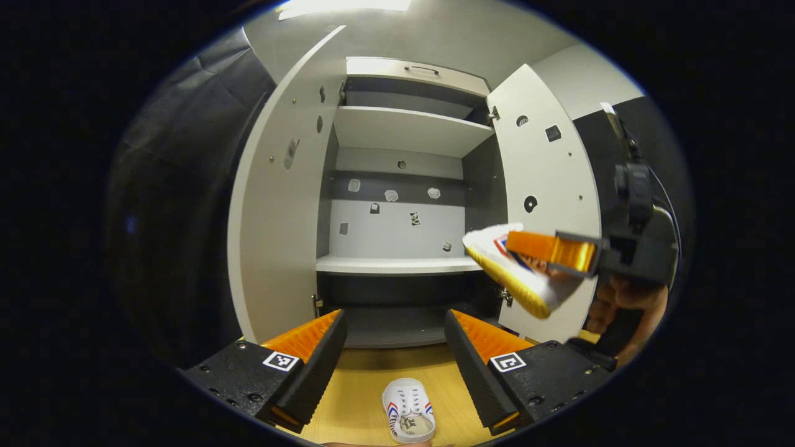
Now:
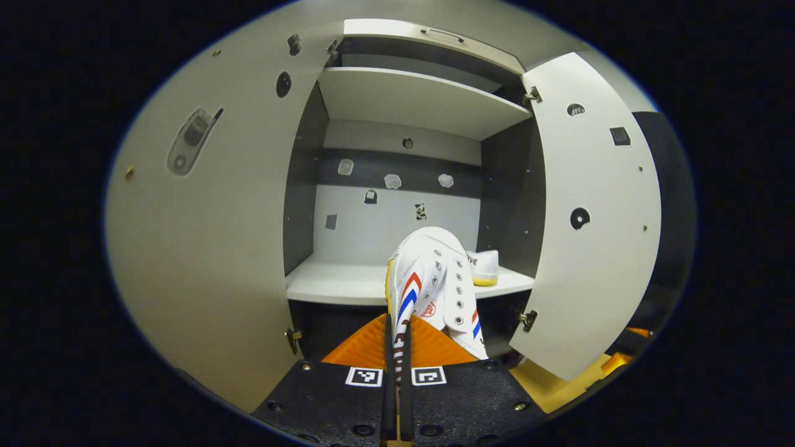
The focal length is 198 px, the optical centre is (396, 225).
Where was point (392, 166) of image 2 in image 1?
[390, 183]
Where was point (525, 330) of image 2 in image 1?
[508, 305]
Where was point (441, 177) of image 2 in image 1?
[429, 191]
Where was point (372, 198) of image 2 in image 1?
[376, 209]
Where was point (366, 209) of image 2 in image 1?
[371, 218]
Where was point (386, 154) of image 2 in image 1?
[385, 174]
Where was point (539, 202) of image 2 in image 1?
[504, 199]
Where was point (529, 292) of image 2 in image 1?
hidden
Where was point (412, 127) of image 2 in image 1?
[403, 151]
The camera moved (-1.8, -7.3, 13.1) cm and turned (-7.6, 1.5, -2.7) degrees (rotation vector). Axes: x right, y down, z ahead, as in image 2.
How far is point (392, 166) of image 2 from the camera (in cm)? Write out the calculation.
Same point in image 1: (390, 183)
Lens distortion: too large to triangulate
Depth ~ 51.1 cm
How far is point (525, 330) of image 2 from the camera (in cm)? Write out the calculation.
Same point in image 1: (508, 305)
Lens distortion: too large to triangulate
Depth ~ 29.2 cm
